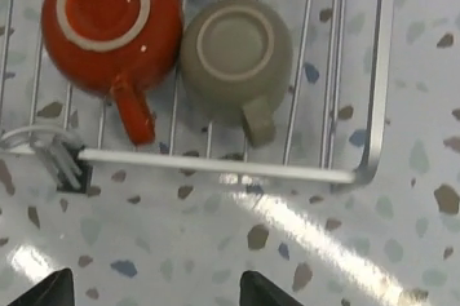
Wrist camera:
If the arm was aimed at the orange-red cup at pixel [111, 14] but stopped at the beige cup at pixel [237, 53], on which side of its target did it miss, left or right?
right
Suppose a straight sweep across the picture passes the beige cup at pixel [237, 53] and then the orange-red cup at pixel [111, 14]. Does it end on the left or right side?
left
